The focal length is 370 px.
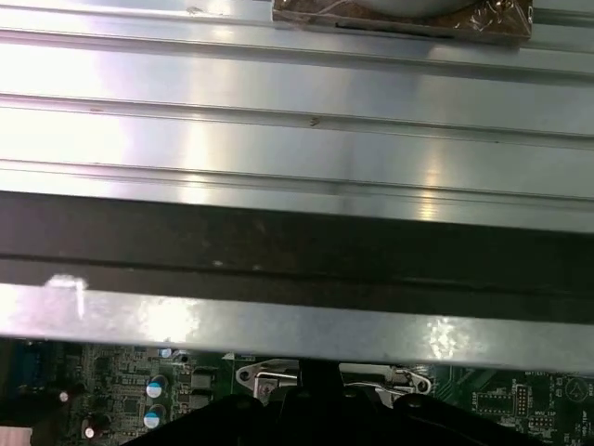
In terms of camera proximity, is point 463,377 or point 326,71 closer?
point 463,377

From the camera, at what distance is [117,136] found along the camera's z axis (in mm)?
224

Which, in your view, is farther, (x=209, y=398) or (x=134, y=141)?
(x=134, y=141)

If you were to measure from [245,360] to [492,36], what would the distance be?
9.45 inches

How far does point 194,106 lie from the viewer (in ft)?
0.74

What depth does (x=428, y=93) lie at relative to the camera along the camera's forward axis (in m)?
0.23

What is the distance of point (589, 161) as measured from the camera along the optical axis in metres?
0.23

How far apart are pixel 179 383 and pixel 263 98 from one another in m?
0.17

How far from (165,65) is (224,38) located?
1.57 inches

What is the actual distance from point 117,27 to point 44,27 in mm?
44

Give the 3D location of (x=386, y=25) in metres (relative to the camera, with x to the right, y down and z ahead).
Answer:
(0.056, -0.123, 0.224)

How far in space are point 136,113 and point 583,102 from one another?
0.28 metres

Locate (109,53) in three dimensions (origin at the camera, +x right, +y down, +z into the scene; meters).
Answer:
(-0.114, -0.107, 0.225)

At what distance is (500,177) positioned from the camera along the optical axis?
230 millimetres

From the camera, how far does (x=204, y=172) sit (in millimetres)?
227

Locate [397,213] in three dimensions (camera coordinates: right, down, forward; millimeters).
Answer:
(64, -9, 230)

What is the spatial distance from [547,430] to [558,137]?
171mm

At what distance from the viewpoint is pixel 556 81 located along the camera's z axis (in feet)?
0.76

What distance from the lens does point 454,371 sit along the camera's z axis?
195 mm

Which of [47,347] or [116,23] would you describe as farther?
[116,23]

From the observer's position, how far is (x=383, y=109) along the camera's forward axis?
0.752ft
